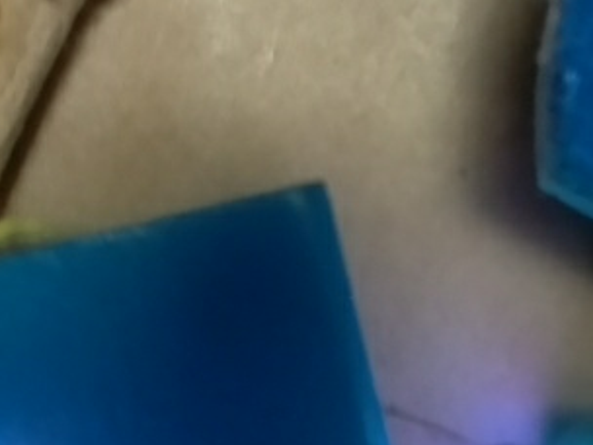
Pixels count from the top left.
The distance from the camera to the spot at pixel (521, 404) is 3.3 inches.
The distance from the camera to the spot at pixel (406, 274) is 3.3 inches.
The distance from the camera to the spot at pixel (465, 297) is 3.3 inches.
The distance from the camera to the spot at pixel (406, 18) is 3.4 inches.
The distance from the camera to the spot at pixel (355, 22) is 3.4 inches.
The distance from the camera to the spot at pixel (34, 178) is 3.3 inches.
